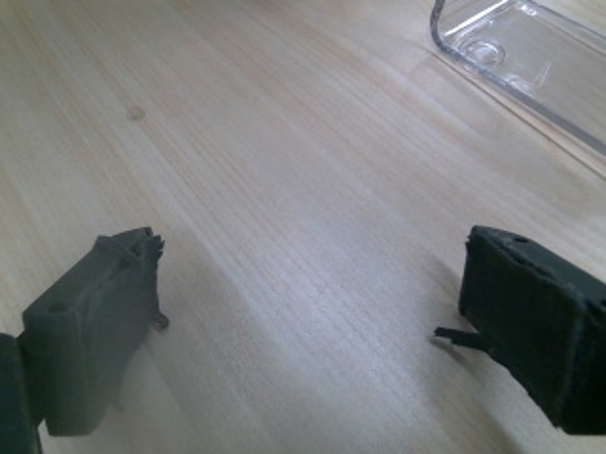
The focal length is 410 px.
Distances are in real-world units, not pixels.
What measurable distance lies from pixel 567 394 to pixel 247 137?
10.1 centimetres

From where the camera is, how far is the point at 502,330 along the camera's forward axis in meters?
0.080

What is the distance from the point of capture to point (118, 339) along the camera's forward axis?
0.231ft

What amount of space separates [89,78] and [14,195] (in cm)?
5.0

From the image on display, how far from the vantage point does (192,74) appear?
141 millimetres

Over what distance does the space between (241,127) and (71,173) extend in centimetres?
5.4

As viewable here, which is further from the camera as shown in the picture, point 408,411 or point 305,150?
point 305,150

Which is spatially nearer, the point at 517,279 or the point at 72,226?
the point at 517,279

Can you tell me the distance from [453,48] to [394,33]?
22 mm

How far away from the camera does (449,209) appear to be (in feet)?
0.394

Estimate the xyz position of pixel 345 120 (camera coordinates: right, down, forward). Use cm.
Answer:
(1.3, -3.4, 13.4)

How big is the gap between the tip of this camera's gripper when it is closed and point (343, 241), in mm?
10

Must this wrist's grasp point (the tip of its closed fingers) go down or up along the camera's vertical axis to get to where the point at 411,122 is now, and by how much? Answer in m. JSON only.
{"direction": "up", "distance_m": 0.040}

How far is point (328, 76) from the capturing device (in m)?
0.143

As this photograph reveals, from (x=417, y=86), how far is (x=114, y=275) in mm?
116

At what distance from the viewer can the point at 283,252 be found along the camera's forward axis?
0.111m

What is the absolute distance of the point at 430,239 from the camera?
115 mm

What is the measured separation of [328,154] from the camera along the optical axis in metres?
0.127

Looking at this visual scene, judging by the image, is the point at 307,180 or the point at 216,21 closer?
the point at 307,180

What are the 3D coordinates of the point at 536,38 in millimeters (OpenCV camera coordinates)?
(85, -69, 156)

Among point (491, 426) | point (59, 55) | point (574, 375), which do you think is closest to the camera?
point (574, 375)

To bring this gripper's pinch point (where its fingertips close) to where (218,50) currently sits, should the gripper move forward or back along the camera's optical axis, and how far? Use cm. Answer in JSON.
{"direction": "forward", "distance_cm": 3.4}

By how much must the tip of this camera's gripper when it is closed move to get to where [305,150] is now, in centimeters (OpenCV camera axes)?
(0.0, -3.0, 1.5)

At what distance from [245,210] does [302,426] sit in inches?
2.25

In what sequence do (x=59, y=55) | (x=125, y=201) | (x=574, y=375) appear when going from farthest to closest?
(x=59, y=55) → (x=125, y=201) → (x=574, y=375)

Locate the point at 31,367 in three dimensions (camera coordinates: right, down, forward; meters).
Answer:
(-0.041, 0.021, 0.058)

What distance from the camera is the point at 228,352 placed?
98mm
